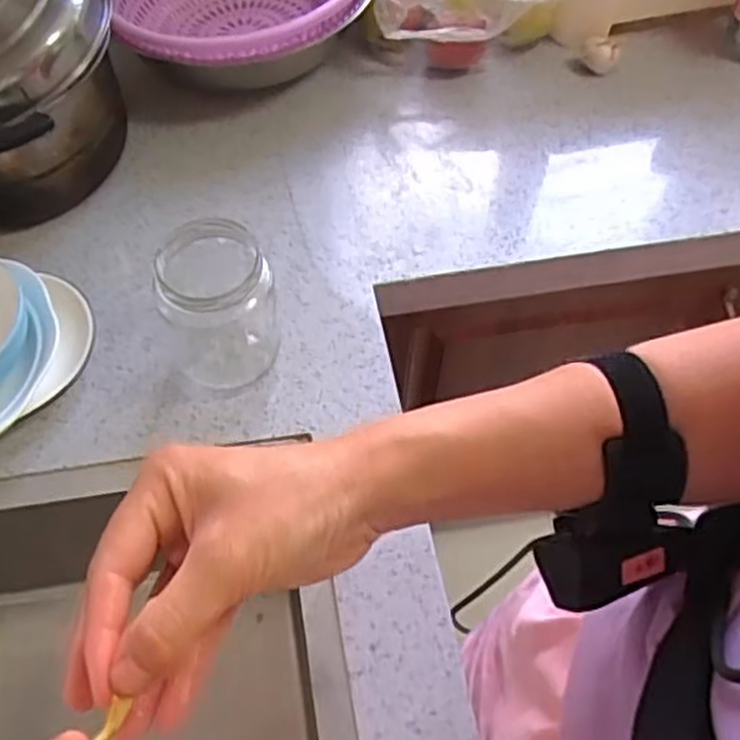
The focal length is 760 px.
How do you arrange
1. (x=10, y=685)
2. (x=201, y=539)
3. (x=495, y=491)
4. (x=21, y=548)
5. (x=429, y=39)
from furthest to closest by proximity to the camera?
(x=429, y=39) > (x=10, y=685) > (x=21, y=548) > (x=495, y=491) > (x=201, y=539)

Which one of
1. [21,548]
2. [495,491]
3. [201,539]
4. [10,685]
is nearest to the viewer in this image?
[201,539]

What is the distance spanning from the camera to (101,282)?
0.67 metres

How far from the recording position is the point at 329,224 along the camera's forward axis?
71.7cm

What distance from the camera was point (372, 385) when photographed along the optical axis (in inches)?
24.88

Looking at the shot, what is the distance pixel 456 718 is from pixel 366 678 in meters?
0.06

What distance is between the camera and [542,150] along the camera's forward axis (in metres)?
0.77

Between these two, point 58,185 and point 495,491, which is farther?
point 58,185

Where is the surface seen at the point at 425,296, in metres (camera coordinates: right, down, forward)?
(0.049, -0.070, 0.704)

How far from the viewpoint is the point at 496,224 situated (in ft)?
2.36

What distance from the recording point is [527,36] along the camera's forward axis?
82.6 centimetres

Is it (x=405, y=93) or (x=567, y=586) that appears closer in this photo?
(x=567, y=586)

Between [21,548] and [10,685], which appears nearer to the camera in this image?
[21,548]

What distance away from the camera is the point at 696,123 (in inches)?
31.71

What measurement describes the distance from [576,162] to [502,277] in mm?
152

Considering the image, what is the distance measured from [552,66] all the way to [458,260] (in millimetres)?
303

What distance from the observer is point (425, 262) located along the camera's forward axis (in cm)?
69.3

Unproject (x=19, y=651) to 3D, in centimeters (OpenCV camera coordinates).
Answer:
(-32.9, 26.0, 72.0)

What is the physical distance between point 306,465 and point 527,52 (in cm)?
69.5

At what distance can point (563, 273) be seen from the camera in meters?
0.72

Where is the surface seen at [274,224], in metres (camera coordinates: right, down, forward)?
(-0.092, -0.139, 0.711)

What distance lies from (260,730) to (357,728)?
0.620ft

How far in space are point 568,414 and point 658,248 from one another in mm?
432
